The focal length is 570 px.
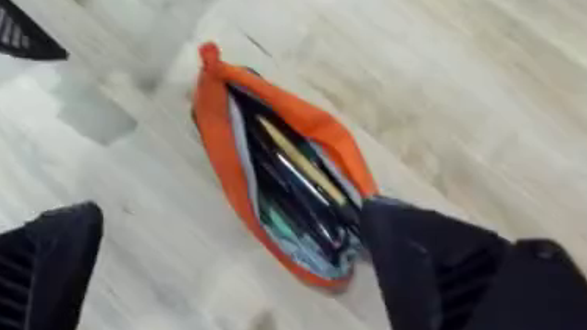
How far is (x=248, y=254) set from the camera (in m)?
0.53

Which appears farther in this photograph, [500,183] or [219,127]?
[500,183]

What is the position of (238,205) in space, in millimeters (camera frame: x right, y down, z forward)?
(-51, 37, 522)

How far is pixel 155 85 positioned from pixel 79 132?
0.299 feet

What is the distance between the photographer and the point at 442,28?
0.58 m

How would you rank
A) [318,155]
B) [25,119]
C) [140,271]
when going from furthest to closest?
[25,119], [140,271], [318,155]

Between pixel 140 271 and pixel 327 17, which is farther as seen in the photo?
pixel 327 17

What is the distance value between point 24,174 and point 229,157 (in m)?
0.22

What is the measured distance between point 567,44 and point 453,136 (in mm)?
143

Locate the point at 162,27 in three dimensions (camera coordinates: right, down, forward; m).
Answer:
(-0.137, -0.144, 0.588)

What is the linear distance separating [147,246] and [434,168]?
0.910ft

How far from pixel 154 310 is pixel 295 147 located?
0.649 feet

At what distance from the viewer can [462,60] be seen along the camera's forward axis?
57.6cm

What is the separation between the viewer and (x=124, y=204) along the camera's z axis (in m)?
0.54

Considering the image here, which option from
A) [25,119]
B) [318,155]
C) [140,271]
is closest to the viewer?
[318,155]

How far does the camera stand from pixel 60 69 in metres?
0.58

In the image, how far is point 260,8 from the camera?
59.2cm

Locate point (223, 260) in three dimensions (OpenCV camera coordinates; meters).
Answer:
(-0.066, 0.089, 0.527)

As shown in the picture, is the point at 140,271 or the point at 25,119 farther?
the point at 25,119

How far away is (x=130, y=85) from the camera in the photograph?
572mm

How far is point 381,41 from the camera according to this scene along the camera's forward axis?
0.58 metres

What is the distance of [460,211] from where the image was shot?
0.54 metres

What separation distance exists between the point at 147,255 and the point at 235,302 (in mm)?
94
